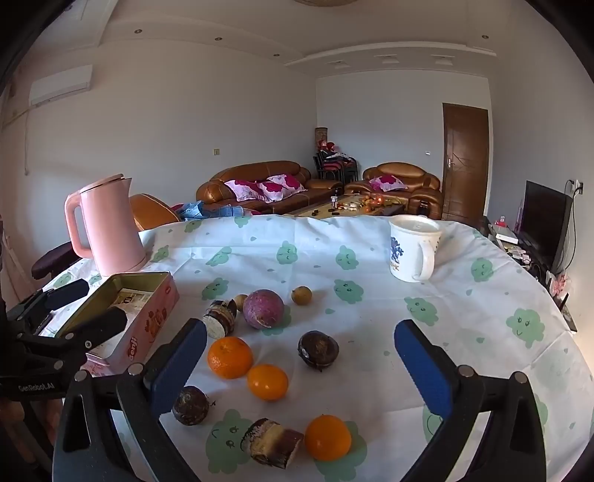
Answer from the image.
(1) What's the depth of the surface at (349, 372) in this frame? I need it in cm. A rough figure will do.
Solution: 21 centimetres.
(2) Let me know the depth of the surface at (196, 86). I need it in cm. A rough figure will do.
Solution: 212 centimetres.
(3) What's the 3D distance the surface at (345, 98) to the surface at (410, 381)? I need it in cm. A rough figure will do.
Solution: 487 centimetres.
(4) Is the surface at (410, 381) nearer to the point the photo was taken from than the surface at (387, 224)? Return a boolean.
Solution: True
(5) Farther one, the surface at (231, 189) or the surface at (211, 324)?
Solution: The surface at (231, 189).
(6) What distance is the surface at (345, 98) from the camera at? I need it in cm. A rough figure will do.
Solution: 371 centimetres.
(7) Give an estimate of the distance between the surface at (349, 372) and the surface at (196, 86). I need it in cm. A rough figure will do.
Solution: 332 centimetres.
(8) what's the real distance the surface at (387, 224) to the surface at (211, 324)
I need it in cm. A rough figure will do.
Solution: 40 centimetres.
